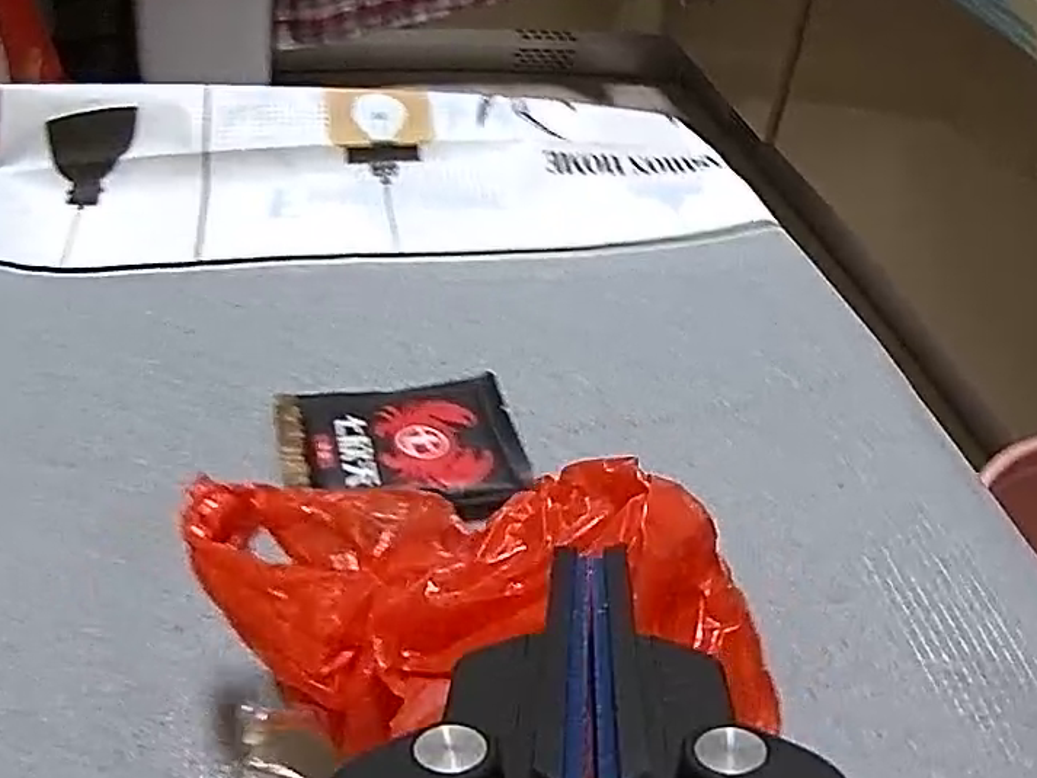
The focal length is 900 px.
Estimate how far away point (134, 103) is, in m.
0.429
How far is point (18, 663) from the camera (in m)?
0.217
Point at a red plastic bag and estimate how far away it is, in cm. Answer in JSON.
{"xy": [384, 592], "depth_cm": 14.1}
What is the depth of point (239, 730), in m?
0.222
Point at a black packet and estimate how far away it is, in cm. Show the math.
Location: (448, 434)
Edge pixels: (283, 466), (520, 441)
Size in the image = sqrt((520 - 283)^2 + (466 - 441)^2) = 238 px
Actual size ≈ 8.7 cm
Distance from the camera = focal length * actual size / size in the image = 900 * 8.7 / 238 = 32.9 cm
